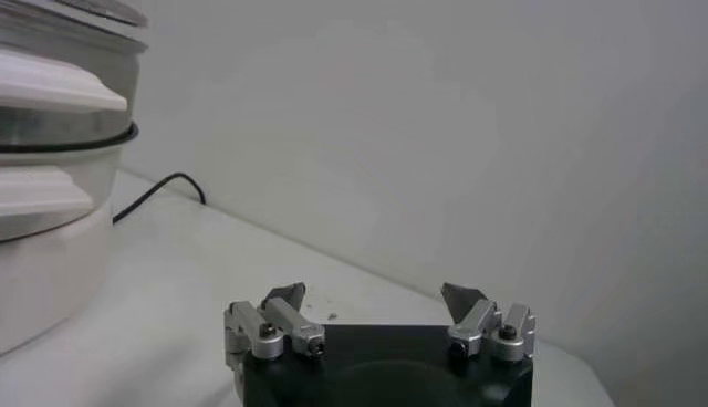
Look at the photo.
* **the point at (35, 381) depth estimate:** 237 mm.
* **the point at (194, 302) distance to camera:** 358 mm.
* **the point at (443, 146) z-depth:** 486 mm.
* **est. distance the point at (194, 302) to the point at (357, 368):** 279 mm.
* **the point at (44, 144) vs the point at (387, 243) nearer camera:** The point at (44, 144).
